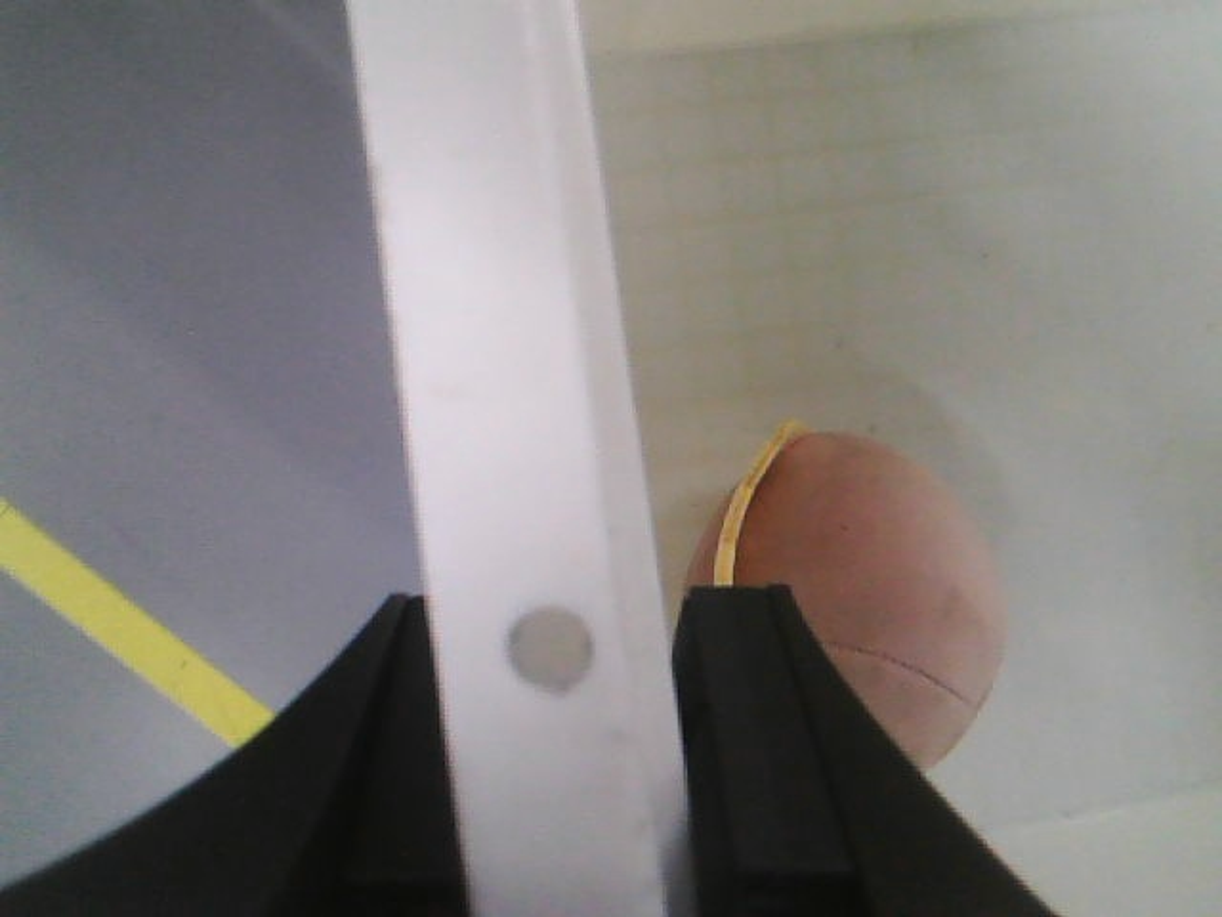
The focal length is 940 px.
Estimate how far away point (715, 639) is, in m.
0.10
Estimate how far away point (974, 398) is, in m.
0.31
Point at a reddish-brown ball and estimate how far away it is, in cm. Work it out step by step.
Pixel: (869, 574)
Edges: (773, 465), (989, 687)
Apparent size = sqrt((989 - 773)^2 + (687 - 465)^2) = 310 px
Real size: about 7.2 cm
Distance = focal length * real size / apparent size = 940 * 7.2 / 310 = 21.8 cm
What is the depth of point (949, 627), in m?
0.22
